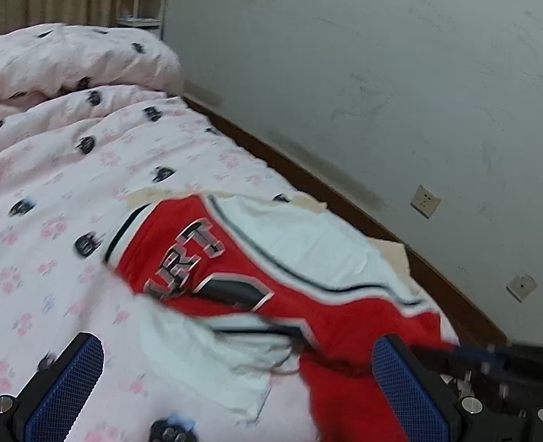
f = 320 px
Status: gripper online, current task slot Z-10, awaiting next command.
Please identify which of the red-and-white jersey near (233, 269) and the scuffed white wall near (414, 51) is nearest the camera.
The red-and-white jersey is nearer.
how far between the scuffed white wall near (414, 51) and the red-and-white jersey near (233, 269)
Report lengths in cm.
Around 87.8 centimetres.
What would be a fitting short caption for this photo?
Rumpled clothing on a bed
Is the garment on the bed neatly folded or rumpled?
Rumpled
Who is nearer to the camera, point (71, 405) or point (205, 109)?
Closer: point (71, 405)
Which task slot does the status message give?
The status message gives task slot Z-10.
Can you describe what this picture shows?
A red, white and black garment lies on a bed with a patterned pale sheet beside a plain wall, with parts of a gripper visible at the bottom of the view.
